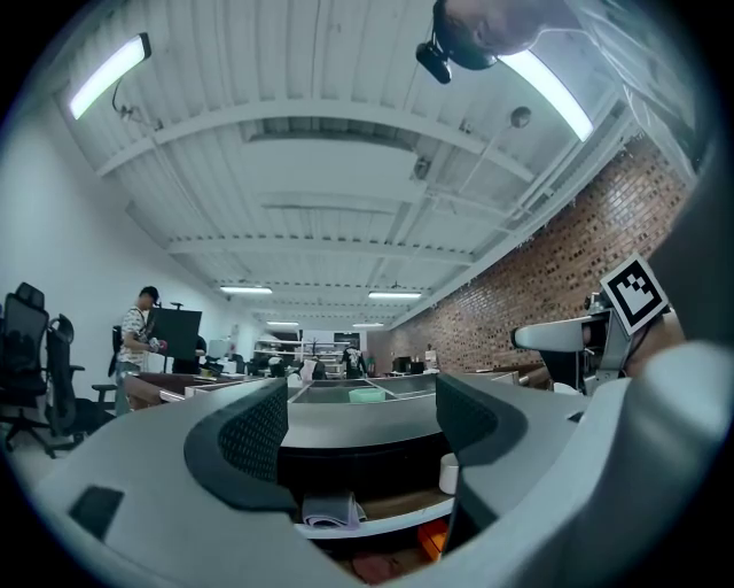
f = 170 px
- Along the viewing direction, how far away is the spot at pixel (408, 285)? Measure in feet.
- 14.7 ft
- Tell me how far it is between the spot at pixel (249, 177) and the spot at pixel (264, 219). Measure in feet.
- 3.2 ft
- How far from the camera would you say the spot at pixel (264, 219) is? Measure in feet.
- 7.0 ft
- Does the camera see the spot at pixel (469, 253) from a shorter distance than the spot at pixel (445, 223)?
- no
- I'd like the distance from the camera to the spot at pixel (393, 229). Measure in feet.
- 8.2 ft
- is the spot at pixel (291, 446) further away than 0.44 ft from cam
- yes
